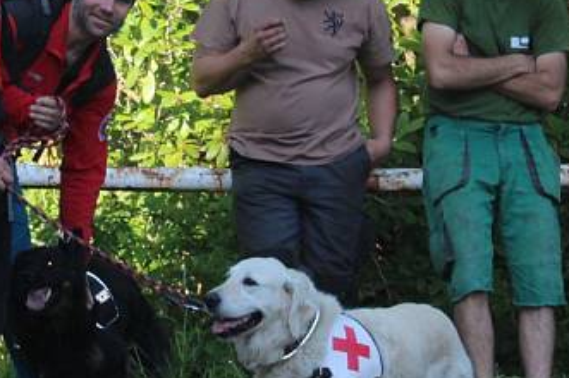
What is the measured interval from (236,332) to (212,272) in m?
4.47

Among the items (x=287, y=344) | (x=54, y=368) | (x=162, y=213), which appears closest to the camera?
(x=287, y=344)

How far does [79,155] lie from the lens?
13625mm

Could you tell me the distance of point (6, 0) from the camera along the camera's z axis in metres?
12.8

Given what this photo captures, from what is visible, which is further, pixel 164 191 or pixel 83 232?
pixel 164 191

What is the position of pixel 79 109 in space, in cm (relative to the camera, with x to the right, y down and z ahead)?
(-74, -29, 1349)

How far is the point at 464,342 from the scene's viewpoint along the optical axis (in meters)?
15.3

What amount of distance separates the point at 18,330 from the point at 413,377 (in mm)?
2261

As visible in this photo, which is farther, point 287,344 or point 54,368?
point 54,368

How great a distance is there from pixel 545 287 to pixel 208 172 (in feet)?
5.16

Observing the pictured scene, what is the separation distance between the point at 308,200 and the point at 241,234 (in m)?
0.37

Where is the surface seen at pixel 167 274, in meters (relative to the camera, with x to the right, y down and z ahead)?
(-0.54, 0.39, 17.06)

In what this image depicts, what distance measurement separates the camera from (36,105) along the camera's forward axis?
12.7 m

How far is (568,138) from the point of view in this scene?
17072 millimetres

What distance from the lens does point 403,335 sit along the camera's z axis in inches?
512

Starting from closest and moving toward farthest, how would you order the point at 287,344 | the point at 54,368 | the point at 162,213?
1. the point at 287,344
2. the point at 54,368
3. the point at 162,213

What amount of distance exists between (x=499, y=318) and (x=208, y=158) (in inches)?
60.6

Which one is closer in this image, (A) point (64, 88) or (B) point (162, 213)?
(A) point (64, 88)

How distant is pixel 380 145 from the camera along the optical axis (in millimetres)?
15274

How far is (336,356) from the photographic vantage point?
12.3 m

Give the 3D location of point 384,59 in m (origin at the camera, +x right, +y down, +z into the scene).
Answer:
(0.41, -0.53, 15.11)

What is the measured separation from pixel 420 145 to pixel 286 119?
256 cm

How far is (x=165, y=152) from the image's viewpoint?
1741cm
